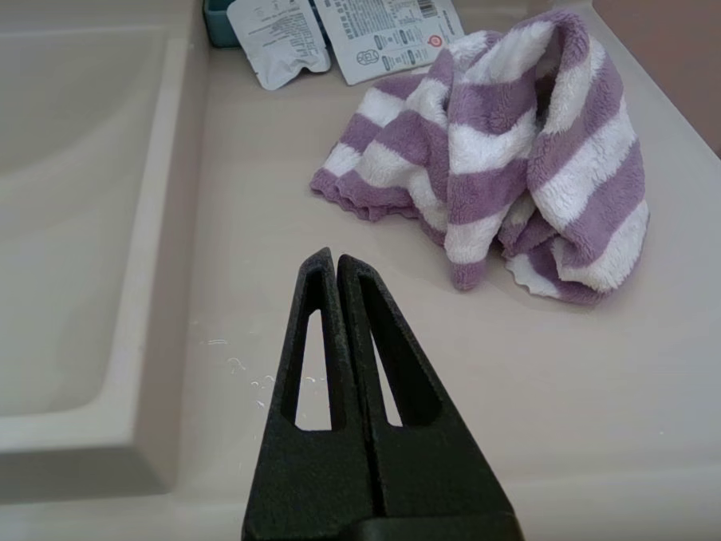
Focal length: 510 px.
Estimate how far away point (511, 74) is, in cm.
25.1
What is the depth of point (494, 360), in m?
0.276
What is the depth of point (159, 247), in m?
0.266
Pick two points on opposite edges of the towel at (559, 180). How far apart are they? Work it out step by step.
True size ≈ 17.5 cm
Edges: (405, 76), (644, 238)
Size in pixels = √((644 − 405)² + (238 − 76)²) = 289 px
